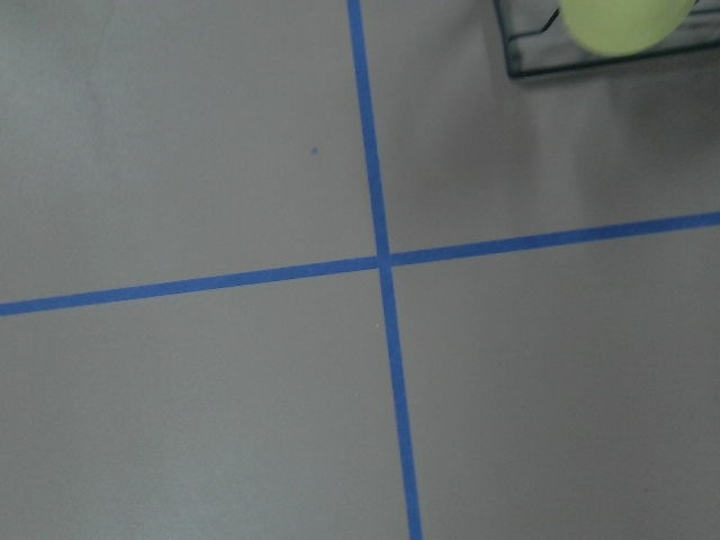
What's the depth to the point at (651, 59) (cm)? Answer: Close to 39.0 cm.
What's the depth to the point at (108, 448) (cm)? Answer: Close to 42.8 cm.
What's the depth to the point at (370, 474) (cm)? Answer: Close to 41.2 cm.
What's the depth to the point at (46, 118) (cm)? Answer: Close to 42.7 cm.
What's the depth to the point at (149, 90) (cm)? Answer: Close to 42.0 cm.
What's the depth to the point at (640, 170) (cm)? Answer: Close to 39.3 cm.
